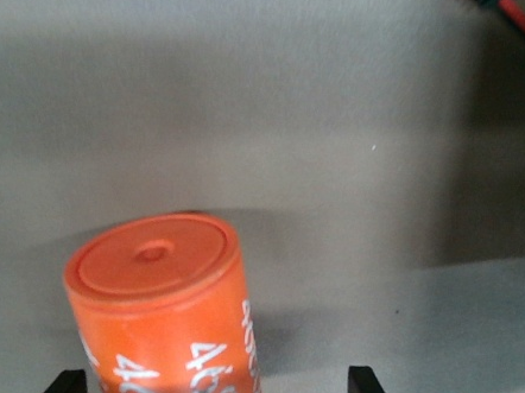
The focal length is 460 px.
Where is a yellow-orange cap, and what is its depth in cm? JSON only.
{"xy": [156, 289], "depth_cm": 10.7}
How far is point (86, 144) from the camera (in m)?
0.129
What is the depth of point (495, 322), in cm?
18.6
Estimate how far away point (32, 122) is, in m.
0.124
